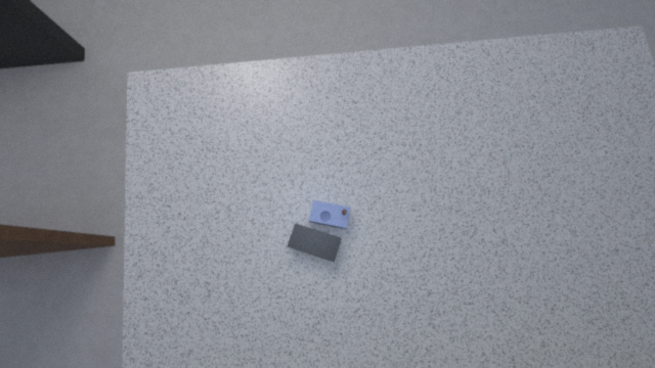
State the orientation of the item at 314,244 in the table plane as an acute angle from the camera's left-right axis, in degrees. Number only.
18
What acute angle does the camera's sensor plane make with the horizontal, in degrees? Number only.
12
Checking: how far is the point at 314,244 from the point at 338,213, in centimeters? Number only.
10
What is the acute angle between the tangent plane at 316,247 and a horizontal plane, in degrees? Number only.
0
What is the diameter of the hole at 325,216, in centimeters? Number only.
3
